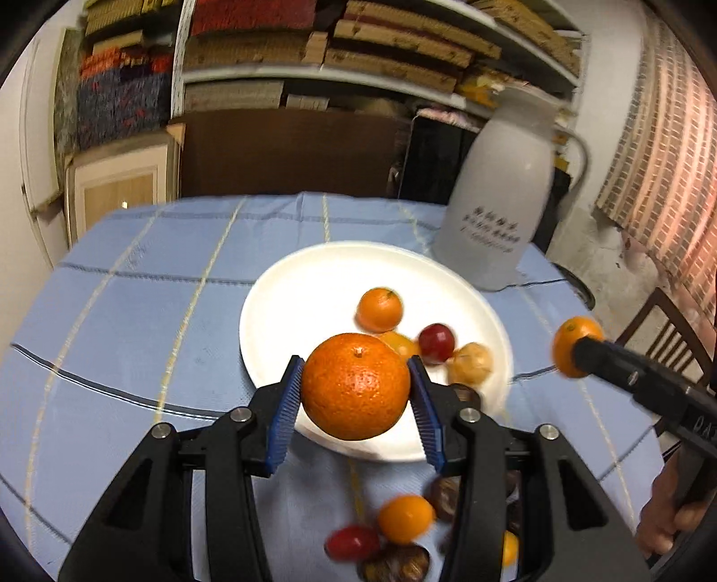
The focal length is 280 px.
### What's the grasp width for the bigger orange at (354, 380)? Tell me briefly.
The bigger orange at (354, 380) is roughly 44 mm across.

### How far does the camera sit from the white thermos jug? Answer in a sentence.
The scene depth at the white thermos jug is 297 mm.

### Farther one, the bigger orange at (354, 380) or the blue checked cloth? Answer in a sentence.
Between the bigger orange at (354, 380) and the blue checked cloth, the object deeper in the scene is the blue checked cloth.

